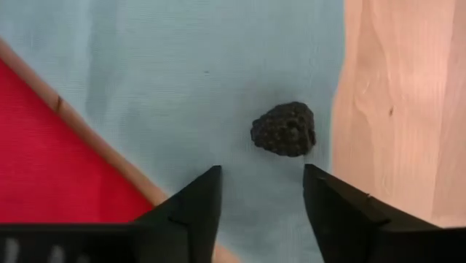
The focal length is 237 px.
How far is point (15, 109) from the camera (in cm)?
9.4
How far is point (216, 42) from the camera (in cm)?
10.3
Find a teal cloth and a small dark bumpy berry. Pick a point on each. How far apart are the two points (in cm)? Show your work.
Teal cloth: at (182, 87), depth ≈ 10.3 cm
Small dark bumpy berry: at (286, 129), depth ≈ 9.2 cm
Offset in the image plane ≈ 4.7 cm
Depth offset = 10.3 - 9.2 = 1.1 cm
Total distance = sqrt(offset in the image plane^2 + depth offset^2) = sqrt(4.7^2 + 1.1^2) = 4.8 cm
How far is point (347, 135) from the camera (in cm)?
11.4
